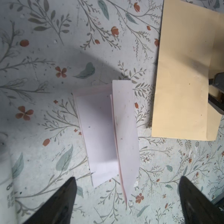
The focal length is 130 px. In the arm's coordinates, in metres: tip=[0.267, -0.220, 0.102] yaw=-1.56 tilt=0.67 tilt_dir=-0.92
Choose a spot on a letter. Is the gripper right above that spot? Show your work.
Letter: at (103, 131)
Spot straight below the gripper: (90, 147)
Error right in the picture ~ 0.019 m
Error up in the picture ~ 0.018 m
Picture right, in the arm's axes = (cos(yaw), sin(yaw)) = (cos(-1.56), sin(-1.56)) = (0.011, -1.000)
Picture up, in the arm's axes = (-sin(yaw), cos(yaw)) = (1.000, 0.011)
Move = error right * picture right + error up * picture up = 0.019 * (0.011, -1.000) + 0.018 * (1.000, 0.011) = (0.018, -0.019) m
New position = tip + move = (0.267, -0.220) + (0.018, -0.019) = (0.285, -0.239) m
Distance to move = sqrt(0.018**2 + (-0.019)**2) = 0.026 m
Lined up (within 0.02 m)? 0.026 >= 0.02, so no
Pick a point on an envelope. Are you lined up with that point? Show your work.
Envelope: at (185, 77)
Spot straight below the gripper: (90, 147)
Error right in the picture ~ 0.155 m
Error up in the picture ~ 0.095 m
Picture right, in the arm's axes = (cos(yaw), sin(yaw)) = (cos(-1.56), sin(-1.56)) = (0.011, -1.000)
Picture up, in the arm's axes = (-sin(yaw), cos(yaw)) = (1.000, 0.011)
Move = error right * picture right + error up * picture up = 0.155 * (0.011, -1.000) + 0.095 * (1.000, 0.011) = (0.097, -0.154) m
New position = tip + move = (0.267, -0.220) + (0.097, -0.154) = (0.364, -0.374) m
Distance to move = sqrt(0.097**2 + (-0.154)**2) = 0.182 m
Lined up (within 0.02 m)? 0.182 >= 0.02, so no
